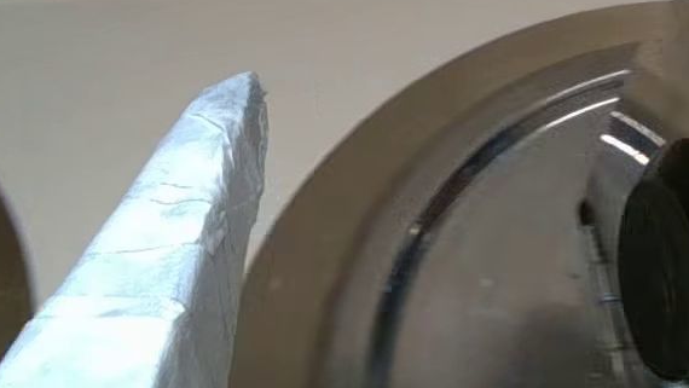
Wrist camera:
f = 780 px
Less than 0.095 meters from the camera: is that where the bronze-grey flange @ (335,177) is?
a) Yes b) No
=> b) No
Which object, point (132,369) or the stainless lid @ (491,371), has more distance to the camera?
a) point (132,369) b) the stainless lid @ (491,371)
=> b) the stainless lid @ (491,371)
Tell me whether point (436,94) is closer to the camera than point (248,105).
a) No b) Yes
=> a) No
